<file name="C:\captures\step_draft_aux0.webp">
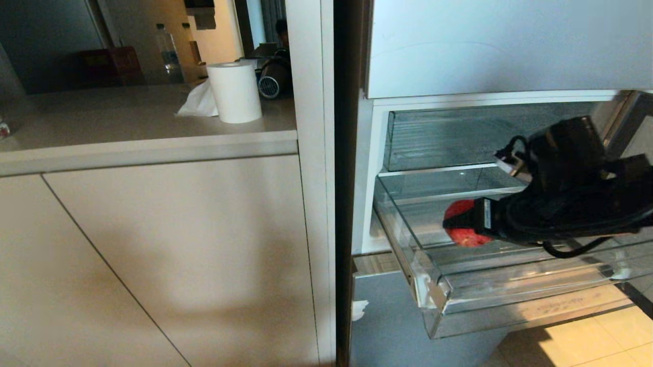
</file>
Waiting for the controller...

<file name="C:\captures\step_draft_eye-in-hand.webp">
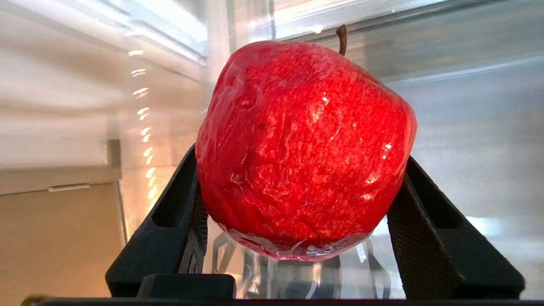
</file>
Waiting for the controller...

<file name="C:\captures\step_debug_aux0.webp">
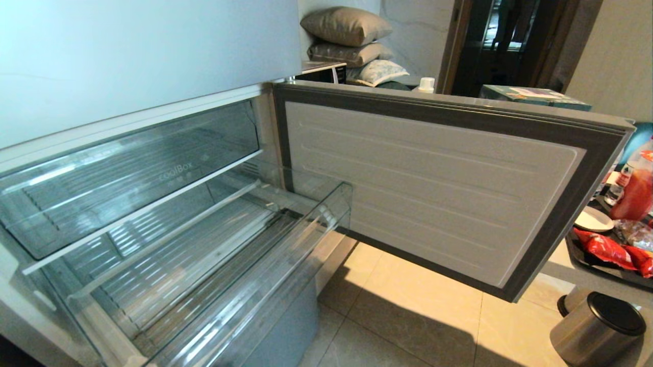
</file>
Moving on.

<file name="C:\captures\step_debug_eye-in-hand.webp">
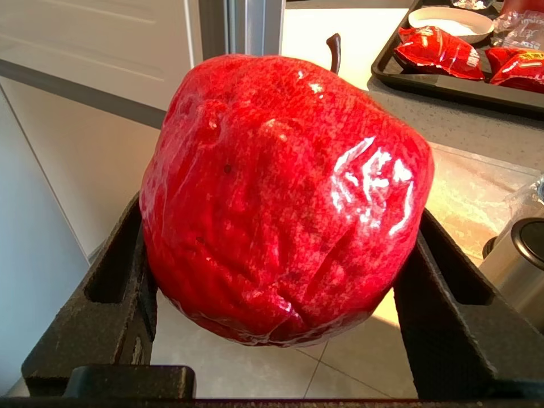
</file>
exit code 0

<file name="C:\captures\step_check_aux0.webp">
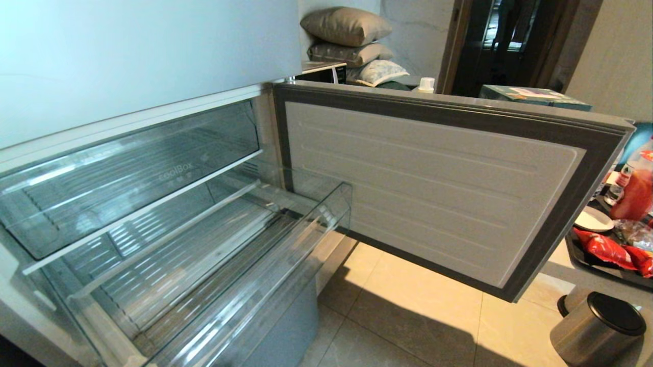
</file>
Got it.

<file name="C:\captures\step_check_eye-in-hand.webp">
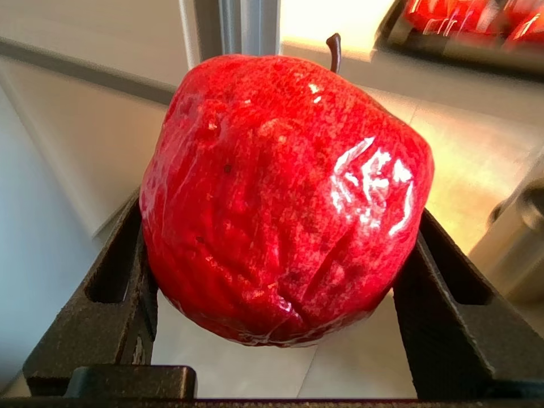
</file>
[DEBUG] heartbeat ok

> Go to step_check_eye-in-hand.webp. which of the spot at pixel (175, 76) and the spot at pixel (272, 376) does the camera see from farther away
The spot at pixel (272, 376) is the more distant one.
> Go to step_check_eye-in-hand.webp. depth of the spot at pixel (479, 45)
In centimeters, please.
It's about 36 centimetres away.
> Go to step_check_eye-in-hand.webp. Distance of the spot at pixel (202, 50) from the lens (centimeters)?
Roughly 32 centimetres from the viewpoint.
